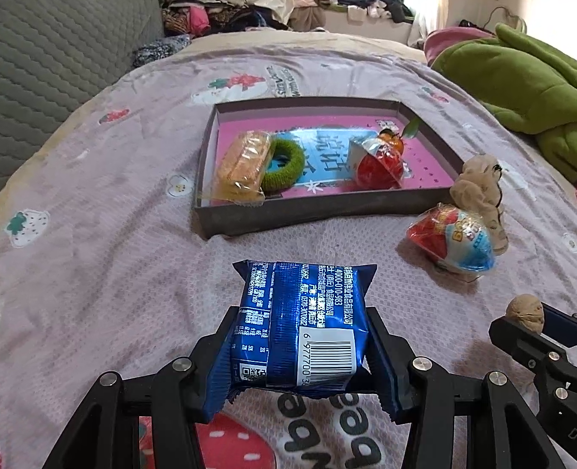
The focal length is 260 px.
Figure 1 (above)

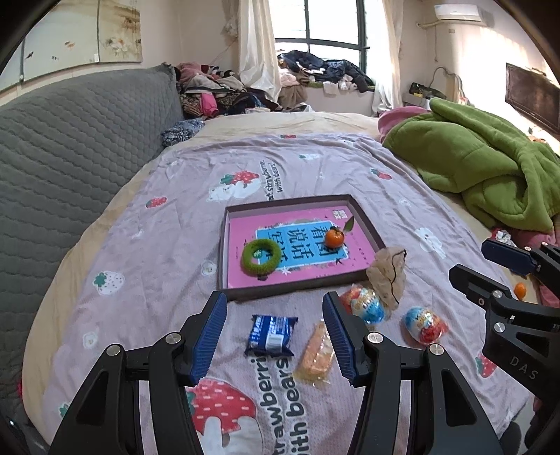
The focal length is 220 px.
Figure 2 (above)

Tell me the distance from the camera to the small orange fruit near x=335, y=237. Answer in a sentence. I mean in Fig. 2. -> From the look of it, the small orange fruit near x=335, y=237 is 399 millimetres from the camera.
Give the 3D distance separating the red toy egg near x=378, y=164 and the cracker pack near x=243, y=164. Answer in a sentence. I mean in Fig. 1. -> The distance separating the red toy egg near x=378, y=164 and the cracker pack near x=243, y=164 is roughly 119 millimetres.
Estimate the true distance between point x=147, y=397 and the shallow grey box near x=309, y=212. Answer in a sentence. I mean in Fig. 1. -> The actual distance between point x=147, y=397 and the shallow grey box near x=309, y=212 is close to 188 millimetres.
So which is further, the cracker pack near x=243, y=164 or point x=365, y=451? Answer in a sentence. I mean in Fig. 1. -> Between the cracker pack near x=243, y=164 and point x=365, y=451, the greater distance from the camera belongs to the cracker pack near x=243, y=164.
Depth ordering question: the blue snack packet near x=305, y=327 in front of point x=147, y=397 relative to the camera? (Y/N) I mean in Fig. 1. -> N
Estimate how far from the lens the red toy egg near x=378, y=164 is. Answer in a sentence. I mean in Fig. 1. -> The red toy egg near x=378, y=164 is at a depth of 224 millimetres.
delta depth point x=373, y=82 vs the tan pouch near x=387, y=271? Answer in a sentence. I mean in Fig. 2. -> Relative to the tan pouch near x=387, y=271, point x=373, y=82 is further back by 1932 millimetres.
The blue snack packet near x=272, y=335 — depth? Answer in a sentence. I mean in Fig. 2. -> The blue snack packet near x=272, y=335 appears at a camera distance of 272 millimetres.
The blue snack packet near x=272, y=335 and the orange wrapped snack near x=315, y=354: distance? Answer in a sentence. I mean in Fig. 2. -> Taking depth into account, the blue snack packet near x=272, y=335 and the orange wrapped snack near x=315, y=354 are 65 millimetres apart.
